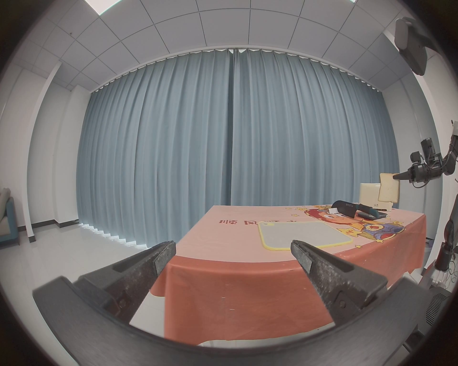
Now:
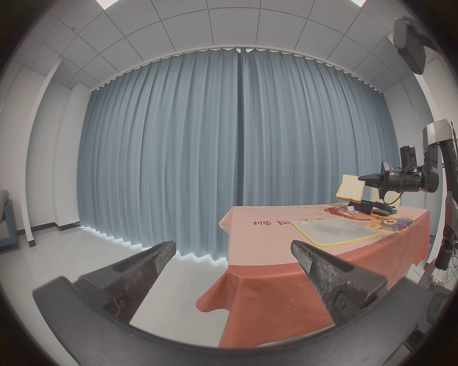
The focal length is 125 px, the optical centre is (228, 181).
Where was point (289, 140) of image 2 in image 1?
[279, 140]
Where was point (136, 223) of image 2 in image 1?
[130, 220]
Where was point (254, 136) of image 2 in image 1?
[243, 137]
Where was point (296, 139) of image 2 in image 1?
[286, 139]
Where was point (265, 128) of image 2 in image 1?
[255, 128]
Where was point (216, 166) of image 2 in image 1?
[205, 166]
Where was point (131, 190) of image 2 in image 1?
[126, 189]
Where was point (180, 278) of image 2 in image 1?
hidden
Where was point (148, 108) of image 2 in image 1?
[143, 109]
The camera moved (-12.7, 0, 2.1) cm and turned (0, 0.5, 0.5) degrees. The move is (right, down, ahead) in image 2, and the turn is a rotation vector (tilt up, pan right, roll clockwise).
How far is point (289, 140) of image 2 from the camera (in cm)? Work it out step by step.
In image 1: (279, 140)
Lens distortion: too large to triangulate
Estimated depth ~ 123.0 cm
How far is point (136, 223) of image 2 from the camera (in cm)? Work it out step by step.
In image 1: (130, 220)
Lens distortion: too large to triangulate
Estimated depth ~ 131.1 cm
